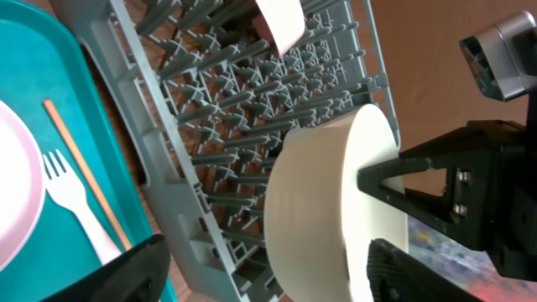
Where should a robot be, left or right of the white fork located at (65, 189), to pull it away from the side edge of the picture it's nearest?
Right
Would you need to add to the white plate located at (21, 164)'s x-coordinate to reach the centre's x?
Yes
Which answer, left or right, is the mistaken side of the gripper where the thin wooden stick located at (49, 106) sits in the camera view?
Right
